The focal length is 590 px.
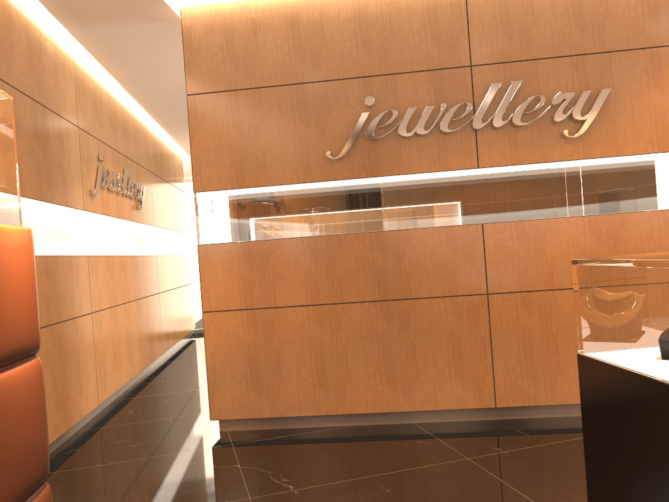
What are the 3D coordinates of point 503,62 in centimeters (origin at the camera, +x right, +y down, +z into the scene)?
(123, -136, 427)

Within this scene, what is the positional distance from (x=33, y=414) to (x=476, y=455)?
101 inches

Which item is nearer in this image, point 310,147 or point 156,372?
point 310,147

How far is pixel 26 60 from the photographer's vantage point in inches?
168

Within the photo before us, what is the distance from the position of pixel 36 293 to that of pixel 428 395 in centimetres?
292

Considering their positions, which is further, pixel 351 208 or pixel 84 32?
pixel 84 32

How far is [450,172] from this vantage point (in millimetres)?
4313

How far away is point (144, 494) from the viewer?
3.41m

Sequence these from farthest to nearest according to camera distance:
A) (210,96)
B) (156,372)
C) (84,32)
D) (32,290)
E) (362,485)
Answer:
1. (156,372)
2. (84,32)
3. (210,96)
4. (362,485)
5. (32,290)

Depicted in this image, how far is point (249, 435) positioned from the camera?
4.38 m

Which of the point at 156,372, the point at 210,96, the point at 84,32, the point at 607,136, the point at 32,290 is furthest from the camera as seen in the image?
the point at 156,372

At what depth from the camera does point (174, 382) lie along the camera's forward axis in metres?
6.54

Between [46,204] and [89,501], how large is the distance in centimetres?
223

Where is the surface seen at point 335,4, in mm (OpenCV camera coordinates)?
(8, -1831, 4387)

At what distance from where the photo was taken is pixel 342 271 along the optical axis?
4392mm

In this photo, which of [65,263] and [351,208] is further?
[65,263]

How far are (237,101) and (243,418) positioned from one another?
2.40 m

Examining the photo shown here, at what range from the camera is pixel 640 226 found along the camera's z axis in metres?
4.17

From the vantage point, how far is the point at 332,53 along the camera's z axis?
4.39 meters

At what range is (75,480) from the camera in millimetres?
3719

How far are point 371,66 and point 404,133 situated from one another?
0.56m

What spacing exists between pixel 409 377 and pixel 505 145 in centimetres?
183

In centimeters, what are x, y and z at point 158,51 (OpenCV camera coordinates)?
(-164, -187, 552)
